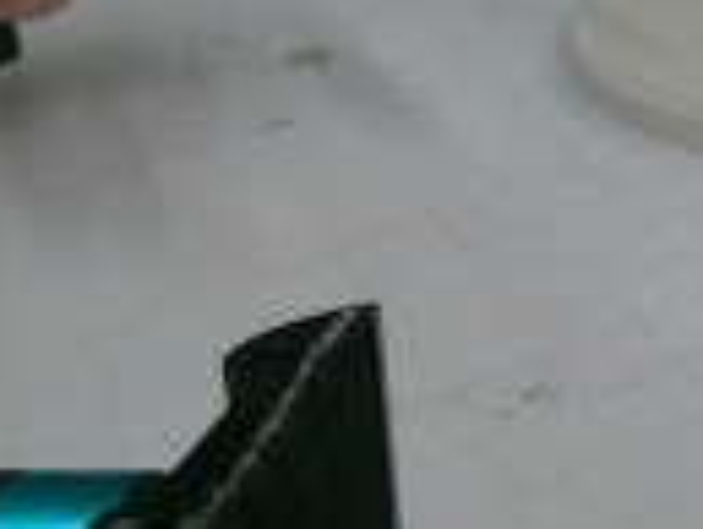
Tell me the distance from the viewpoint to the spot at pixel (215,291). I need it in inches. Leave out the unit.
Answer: 13.4
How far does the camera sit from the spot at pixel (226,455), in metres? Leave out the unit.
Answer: 0.080
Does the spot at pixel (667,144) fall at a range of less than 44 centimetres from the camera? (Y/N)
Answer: Y
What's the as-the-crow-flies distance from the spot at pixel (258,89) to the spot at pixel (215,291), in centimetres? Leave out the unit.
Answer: 13.6
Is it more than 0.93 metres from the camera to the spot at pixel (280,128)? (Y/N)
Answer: N
